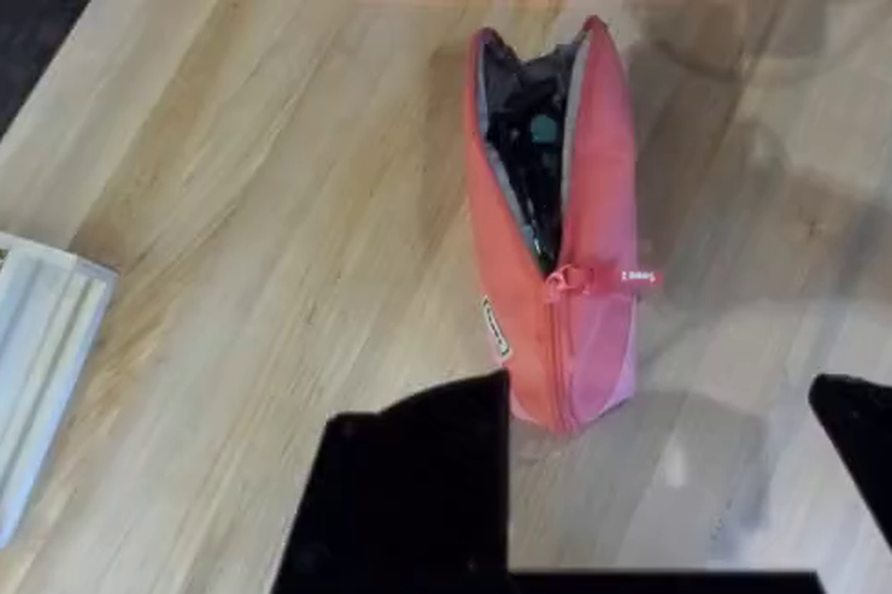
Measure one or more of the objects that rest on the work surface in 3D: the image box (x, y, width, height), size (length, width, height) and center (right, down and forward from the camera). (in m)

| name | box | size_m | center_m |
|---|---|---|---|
| pink pencil case | [463, 16, 193, 417] | [0.222, 0.092, 0.096] | [0.063, -0.039, 0.383] |

